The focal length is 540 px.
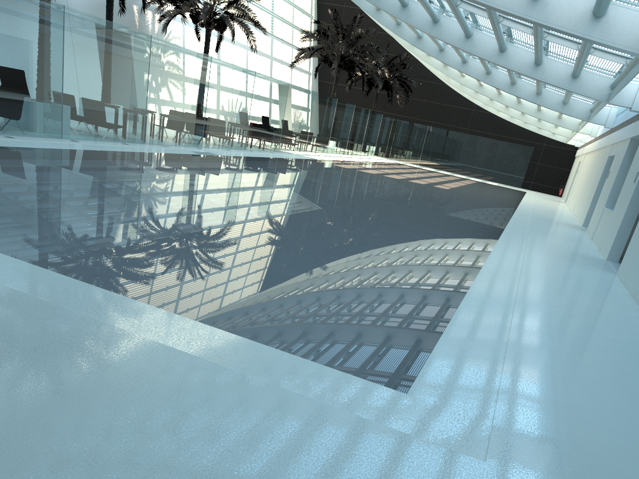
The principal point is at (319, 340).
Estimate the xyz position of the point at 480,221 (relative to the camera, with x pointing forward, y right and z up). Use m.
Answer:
(13.81, 4.08, 3.02)

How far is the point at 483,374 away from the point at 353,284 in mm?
2137

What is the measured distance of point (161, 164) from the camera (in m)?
11.9

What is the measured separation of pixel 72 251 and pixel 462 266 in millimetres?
5278

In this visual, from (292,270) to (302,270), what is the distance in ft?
0.52

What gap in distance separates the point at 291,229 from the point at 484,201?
47.9 feet

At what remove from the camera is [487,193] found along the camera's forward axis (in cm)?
2545

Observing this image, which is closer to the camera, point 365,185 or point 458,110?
point 365,185

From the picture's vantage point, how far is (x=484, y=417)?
11.3ft

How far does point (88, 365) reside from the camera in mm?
3017

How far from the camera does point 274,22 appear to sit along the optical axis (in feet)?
108

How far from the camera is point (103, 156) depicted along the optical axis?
1119 cm

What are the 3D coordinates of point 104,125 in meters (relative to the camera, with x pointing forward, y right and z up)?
(13.25, -5.24, 5.26)

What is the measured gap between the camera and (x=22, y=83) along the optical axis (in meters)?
10.9

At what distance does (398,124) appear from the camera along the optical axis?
37.6m

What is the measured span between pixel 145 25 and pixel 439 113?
21.8 meters

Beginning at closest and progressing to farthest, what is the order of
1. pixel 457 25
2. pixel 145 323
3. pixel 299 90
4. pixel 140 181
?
pixel 145 323
pixel 140 181
pixel 457 25
pixel 299 90

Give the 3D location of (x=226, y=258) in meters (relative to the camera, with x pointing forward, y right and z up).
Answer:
(5.81, -1.00, 0.88)

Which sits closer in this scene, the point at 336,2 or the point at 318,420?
the point at 318,420

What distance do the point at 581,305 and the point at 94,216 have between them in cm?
606

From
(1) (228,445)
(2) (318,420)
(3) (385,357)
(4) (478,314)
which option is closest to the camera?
(1) (228,445)

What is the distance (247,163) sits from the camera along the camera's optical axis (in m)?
15.8

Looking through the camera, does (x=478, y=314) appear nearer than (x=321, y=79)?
Yes
